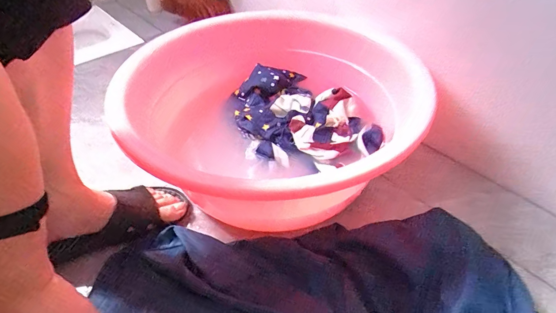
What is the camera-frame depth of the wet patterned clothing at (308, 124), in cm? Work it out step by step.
Edge pixels: (234, 110), (383, 142)
Physical size across the line of sight ≈ 28.8 cm
Size in pixels = √((383 − 234)² + (142 − 110)²) = 152 px
Focal length ≈ 330 px
Depth = focal length × physical size / size in pixels = 330 × 28.8 / 152 = 62.5 cm
